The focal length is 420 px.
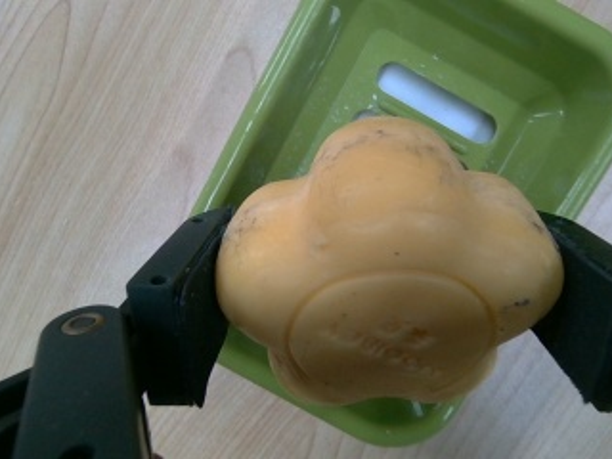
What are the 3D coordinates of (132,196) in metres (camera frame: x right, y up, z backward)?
(-0.061, 0.012, -0.152)

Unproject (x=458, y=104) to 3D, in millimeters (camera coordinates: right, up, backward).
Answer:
(48, 39, -127)

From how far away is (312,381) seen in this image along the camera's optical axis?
70 mm

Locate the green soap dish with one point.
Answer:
[597,87]

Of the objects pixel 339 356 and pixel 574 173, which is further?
pixel 574 173

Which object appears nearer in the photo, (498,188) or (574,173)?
(498,188)

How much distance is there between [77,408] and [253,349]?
6.6 centimetres

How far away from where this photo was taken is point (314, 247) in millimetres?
59

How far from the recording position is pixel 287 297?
0.201ft

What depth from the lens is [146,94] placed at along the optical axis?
148 mm

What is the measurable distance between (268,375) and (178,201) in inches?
2.84

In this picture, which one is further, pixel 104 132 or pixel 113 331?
pixel 104 132

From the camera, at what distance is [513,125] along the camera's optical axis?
124 mm

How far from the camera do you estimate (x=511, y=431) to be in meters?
0.15

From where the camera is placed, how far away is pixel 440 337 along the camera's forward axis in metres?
0.06

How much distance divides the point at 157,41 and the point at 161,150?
3.7 centimetres

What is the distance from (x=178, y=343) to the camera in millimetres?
65

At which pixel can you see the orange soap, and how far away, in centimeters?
(389,266), 5.6 centimeters

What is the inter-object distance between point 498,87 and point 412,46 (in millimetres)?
29
